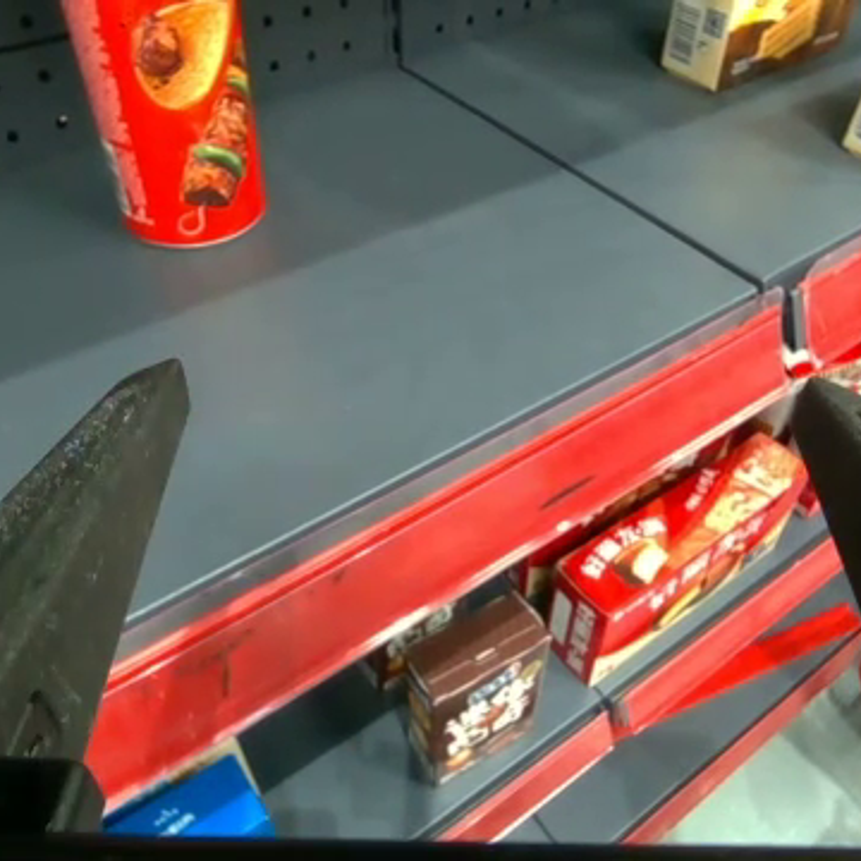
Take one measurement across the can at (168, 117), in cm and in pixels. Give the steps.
Actual span ≈ 6.1 cm
Opposite edges: (99, 128), (253, 105)
Span in pixels = √((253 - 99)² + (128 - 105)²) = 156 px
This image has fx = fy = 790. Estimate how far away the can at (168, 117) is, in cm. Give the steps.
Distance from the camera = focal length · actual span / span in pixels = 790 · 6.1 / 156 = 30.9 cm
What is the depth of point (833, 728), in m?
1.09
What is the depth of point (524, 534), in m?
0.28
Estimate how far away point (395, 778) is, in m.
0.59
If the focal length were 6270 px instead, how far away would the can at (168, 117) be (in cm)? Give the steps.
Distance from the camera = focal length · actual span / span in pixels = 6270 · 6.1 / 156 = 245.2 cm
